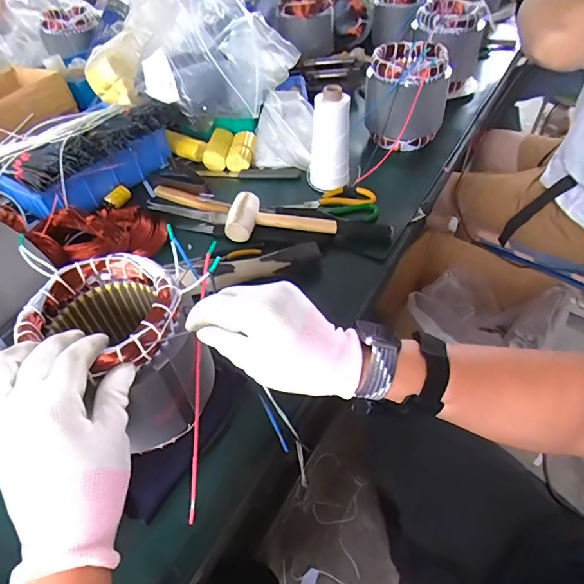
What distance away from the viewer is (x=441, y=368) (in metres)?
0.344

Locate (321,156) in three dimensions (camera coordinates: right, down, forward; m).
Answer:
(0.054, -0.244, 0.752)

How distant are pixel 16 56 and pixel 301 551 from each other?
5.162 ft

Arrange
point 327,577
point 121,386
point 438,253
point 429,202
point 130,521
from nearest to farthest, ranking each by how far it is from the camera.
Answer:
point 121,386, point 130,521, point 429,202, point 327,577, point 438,253

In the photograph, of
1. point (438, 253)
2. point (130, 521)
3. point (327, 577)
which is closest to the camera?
point (130, 521)

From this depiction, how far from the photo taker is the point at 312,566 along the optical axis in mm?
1013

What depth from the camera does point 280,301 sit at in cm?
32.1

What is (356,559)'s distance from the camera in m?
1.015

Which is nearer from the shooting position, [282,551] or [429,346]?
[429,346]

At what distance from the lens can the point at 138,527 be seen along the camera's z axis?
39.3 centimetres

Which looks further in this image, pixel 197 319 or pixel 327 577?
pixel 327 577

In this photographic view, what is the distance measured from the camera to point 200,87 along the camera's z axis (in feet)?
2.645

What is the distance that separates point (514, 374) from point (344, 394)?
14.5cm

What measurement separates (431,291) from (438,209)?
26.6 centimetres

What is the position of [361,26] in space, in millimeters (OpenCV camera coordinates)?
(218, -836, 1317)

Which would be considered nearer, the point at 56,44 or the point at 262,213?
the point at 262,213

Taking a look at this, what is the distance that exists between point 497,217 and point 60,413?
1131 mm

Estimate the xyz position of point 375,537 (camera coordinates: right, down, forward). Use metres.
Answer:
(0.206, 0.607, 1.034)

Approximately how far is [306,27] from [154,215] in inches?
31.37

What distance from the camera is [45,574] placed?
24.8 cm

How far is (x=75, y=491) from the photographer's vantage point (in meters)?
0.267

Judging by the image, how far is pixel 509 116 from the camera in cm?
233.3

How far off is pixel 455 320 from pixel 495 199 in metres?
0.343
